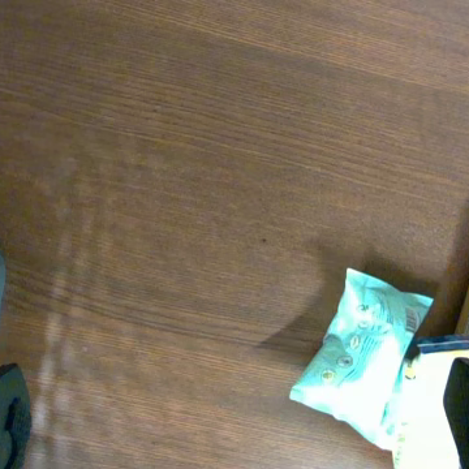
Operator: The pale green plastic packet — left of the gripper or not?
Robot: no
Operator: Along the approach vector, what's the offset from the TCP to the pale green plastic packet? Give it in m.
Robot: approx. 0.176 m
